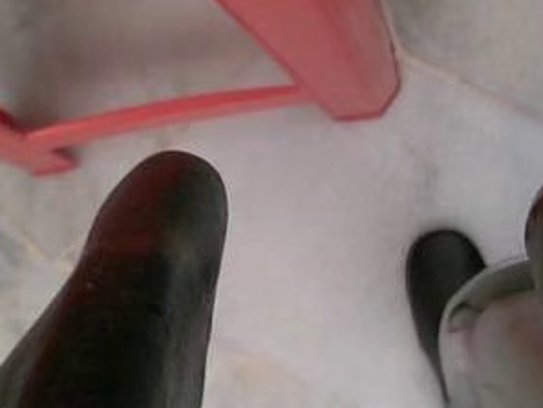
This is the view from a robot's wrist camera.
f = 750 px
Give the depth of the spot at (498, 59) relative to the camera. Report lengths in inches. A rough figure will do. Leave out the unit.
24
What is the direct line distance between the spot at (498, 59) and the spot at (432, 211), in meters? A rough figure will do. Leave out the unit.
0.14
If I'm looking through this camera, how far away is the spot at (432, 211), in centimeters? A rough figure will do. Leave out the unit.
61
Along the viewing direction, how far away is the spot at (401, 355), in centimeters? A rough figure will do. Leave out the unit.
62
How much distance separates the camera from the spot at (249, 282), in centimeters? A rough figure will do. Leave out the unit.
64
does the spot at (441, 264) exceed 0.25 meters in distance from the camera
yes
